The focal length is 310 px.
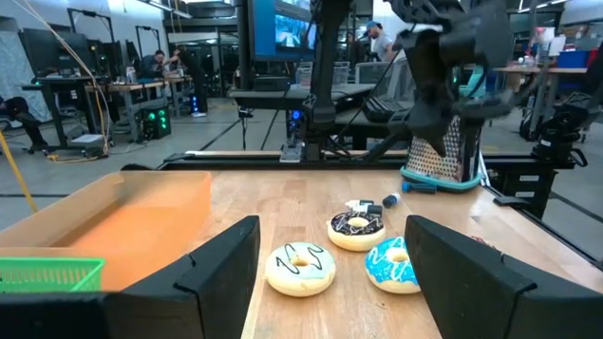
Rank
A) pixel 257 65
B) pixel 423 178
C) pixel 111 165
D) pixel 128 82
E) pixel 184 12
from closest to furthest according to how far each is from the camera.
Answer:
pixel 423 178 → pixel 257 65 → pixel 111 165 → pixel 128 82 → pixel 184 12

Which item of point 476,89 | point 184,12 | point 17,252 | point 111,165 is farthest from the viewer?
point 184,12

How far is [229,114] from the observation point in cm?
564.9

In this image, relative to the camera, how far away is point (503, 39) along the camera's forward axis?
36.6cm

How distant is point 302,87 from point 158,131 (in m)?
3.71

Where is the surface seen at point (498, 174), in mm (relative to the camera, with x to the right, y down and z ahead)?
(484, 12, 748)

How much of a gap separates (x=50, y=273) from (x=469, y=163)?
0.67 meters

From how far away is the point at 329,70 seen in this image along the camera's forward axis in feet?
2.22

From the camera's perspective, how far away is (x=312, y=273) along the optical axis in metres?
0.34

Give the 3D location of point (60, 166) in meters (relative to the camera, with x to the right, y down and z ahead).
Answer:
(-2.642, -0.030, 3.353)

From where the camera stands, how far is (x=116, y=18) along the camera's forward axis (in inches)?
180.22

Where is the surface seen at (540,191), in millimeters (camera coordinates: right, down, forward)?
(596, 55, 754)

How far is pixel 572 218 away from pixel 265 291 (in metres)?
2.70

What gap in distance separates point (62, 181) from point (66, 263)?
3.32 metres

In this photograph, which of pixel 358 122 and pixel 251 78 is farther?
pixel 251 78

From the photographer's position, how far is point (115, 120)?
4.09 metres

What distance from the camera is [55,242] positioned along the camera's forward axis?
16.55 inches

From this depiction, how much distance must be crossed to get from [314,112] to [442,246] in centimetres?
64.5

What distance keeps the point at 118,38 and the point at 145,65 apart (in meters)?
0.59

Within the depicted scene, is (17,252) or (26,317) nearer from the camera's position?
(26,317)

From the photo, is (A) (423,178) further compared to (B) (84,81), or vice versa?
(B) (84,81)

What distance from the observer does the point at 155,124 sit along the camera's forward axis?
432.8cm

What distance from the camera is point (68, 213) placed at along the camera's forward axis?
0.45m
